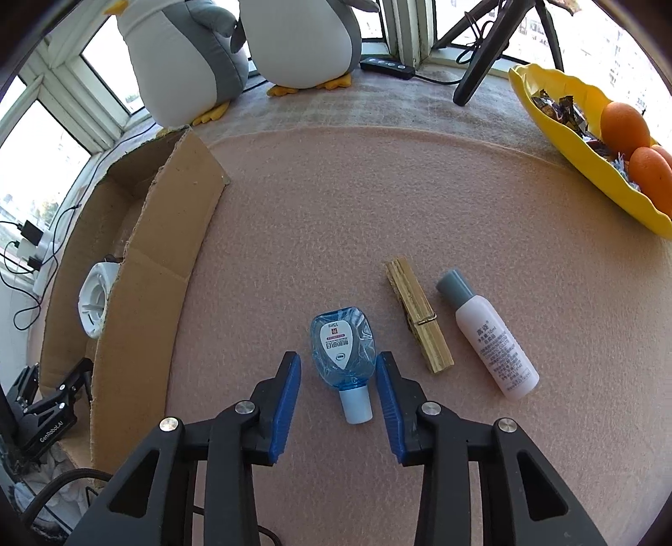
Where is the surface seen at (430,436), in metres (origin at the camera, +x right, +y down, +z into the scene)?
(0.029, 0.045, 0.067)

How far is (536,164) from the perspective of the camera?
0.471 ft

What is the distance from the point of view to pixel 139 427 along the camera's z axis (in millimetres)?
109

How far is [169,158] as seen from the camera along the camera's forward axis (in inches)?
4.89

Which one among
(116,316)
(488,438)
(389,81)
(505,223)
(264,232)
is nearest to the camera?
(488,438)

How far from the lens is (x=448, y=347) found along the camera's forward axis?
0.395 ft

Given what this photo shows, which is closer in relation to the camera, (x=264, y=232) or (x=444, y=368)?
(x=444, y=368)

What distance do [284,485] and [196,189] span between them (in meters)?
0.199

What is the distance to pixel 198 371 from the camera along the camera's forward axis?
144 millimetres

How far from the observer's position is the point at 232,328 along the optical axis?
0.487 feet

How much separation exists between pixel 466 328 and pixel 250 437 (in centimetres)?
10.1

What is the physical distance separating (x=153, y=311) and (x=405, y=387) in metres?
0.146

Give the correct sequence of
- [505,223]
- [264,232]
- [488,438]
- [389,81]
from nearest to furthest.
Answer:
[488,438] → [505,223] → [264,232] → [389,81]

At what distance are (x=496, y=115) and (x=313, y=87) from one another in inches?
8.01

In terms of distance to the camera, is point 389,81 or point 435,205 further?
point 389,81

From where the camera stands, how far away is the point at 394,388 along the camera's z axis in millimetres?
89

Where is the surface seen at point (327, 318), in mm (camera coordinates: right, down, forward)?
(-5, 13, 120)

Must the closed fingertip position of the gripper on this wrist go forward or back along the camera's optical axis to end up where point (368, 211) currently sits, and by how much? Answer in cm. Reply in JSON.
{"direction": "forward", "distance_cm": 2.7}

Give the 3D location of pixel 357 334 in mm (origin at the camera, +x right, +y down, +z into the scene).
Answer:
(9, 20, 115)

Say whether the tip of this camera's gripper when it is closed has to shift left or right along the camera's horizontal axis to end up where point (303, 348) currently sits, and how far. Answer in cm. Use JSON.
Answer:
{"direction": "left", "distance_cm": 1.9}

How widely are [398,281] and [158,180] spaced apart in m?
0.152

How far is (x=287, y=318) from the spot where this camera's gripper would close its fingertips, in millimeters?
39

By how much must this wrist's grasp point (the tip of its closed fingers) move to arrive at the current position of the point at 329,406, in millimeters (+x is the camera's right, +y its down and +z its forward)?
(-5, 23, -6)

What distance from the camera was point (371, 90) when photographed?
211 millimetres

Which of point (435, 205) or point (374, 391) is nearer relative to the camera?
point (374, 391)

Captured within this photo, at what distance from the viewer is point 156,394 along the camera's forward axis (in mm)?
130

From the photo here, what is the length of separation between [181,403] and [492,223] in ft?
0.761
